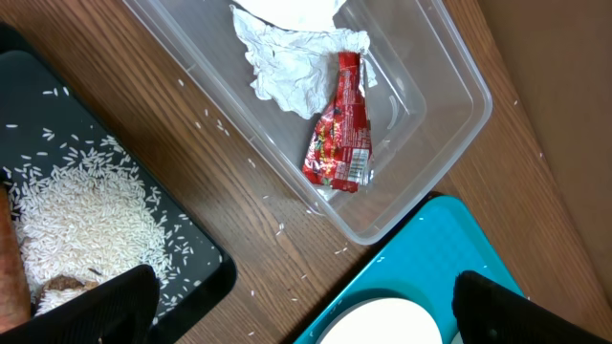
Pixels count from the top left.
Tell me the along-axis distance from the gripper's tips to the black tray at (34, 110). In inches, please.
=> 6.7in
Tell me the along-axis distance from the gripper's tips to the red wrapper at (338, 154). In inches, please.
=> 8.7in
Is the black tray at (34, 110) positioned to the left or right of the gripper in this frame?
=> Left
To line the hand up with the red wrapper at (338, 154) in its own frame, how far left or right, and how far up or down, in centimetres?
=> Right: 3.3cm and down: 4.9cm
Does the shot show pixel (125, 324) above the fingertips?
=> No
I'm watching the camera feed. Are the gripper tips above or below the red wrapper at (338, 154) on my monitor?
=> Below
